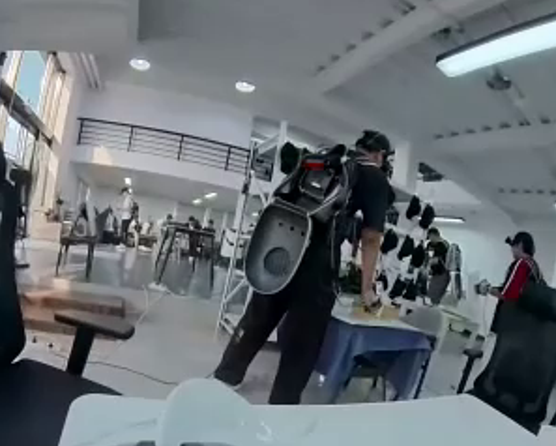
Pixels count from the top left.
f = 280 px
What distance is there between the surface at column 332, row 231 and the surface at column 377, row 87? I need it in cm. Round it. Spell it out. two hundred fifty-four centimetres
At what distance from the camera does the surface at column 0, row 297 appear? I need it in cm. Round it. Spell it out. forty-nine centimetres
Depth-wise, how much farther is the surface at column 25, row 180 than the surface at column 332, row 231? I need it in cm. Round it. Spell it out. ninety-four centimetres
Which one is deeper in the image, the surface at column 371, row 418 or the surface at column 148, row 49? the surface at column 148, row 49
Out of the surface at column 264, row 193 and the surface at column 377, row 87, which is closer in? the surface at column 264, row 193
